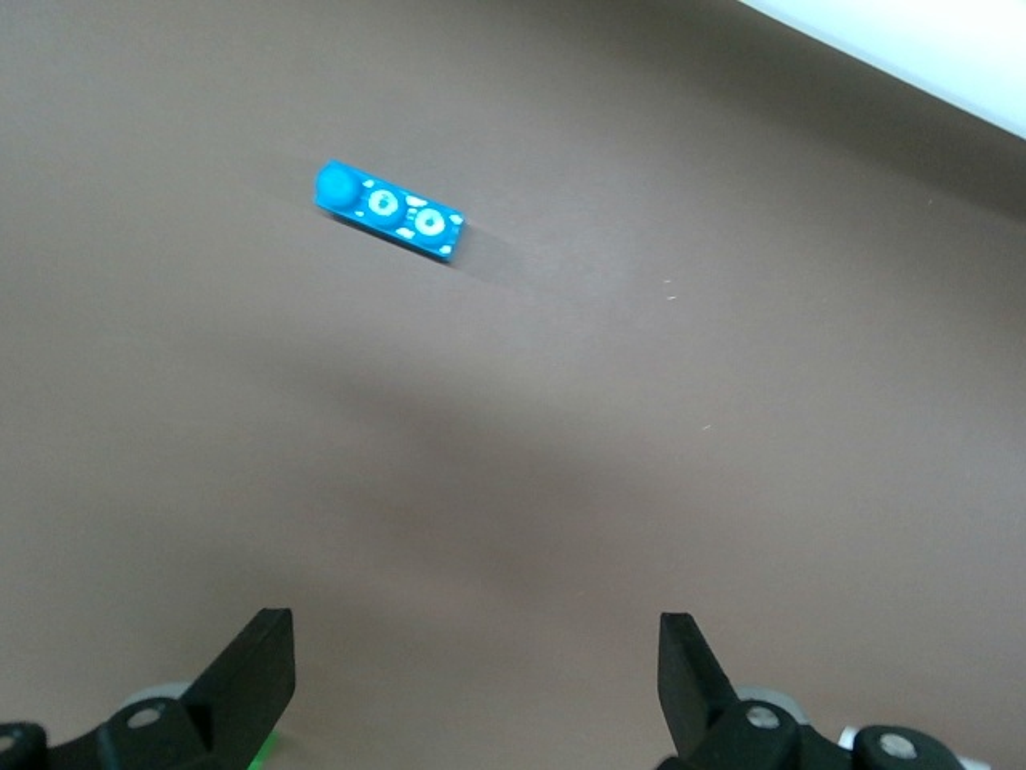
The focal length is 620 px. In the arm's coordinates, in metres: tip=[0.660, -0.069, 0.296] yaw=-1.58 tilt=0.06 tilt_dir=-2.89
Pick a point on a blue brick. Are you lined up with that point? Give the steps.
Blue brick: pixel (390, 210)
Where the gripper would land: (497, 414)
Gap right in the image ≈ -0.064 m
Gap up in the image ≈ 0.143 m
Image right, in the arm's axes = (cos(yaw), sin(yaw)) = (cos(-1.58), sin(-1.58)) = (-0.009, -1.000)
Image up, in the arm's axes = (-sin(yaw), cos(yaw)) = (1.000, -0.009)
Move = gap right · image right + gap up · image up = -0.064 · (-0.009, -1.000) + 0.143 · (1.000, -0.009) = (0.144, 0.063) m
Goal = tip + move = (0.660, -0.069) + (0.144, 0.063) = (0.804, -0.006) m
Distance to move = √(0.144² + 0.063²) = 0.157 m
Lined up (within 0.02 m)? 0.157 ≥ 0.02, so no
